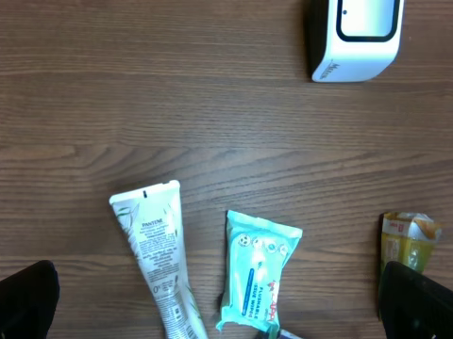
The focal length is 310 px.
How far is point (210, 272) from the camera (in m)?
0.354
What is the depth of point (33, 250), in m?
0.334
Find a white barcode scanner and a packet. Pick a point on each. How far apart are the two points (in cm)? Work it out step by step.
White barcode scanner: at (354, 26), depth ≈ 33.5 cm
Packet: at (411, 235), depth ≈ 33.3 cm
Offset in the image plane ≈ 23.9 cm
Depth offset = 33.5 − 33.3 = 0.2 cm
Straight-line distance = √(offset in the image plane² + depth offset²) = √(23.9² + 0.2²) = 23.9 cm
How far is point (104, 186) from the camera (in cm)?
35.1
